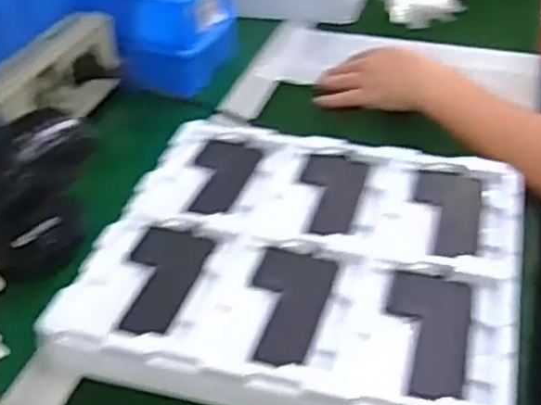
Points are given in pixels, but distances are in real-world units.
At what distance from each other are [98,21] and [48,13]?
0.163 ft

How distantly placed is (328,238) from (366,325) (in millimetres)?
91

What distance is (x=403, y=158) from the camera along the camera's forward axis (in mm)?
641

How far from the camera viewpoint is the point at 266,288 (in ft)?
1.725

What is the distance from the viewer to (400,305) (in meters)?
0.511

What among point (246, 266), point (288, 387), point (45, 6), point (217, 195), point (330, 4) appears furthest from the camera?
point (330, 4)

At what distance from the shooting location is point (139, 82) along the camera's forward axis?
0.795 m

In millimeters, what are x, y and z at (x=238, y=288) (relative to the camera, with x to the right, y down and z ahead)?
(-23, 63, 526)

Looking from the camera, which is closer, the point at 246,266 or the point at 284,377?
the point at 284,377

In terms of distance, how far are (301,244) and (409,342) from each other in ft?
0.395

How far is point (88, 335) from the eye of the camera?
1.625ft

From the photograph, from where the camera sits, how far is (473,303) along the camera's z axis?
1.665 ft

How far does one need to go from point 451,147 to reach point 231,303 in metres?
0.319

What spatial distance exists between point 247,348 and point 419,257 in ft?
0.506

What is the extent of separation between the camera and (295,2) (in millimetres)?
922

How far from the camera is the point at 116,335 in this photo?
49.1 centimetres

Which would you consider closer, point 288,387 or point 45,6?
point 288,387

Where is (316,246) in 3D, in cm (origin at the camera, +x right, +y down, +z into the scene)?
(3.6, 3.4, 55.8)

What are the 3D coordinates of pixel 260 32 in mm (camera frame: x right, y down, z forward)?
(-13, -223, 932)

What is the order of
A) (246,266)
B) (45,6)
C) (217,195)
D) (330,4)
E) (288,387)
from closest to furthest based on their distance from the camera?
(288,387), (246,266), (217,195), (45,6), (330,4)

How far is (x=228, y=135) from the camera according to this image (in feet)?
2.229

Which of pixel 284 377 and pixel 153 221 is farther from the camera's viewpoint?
pixel 153 221
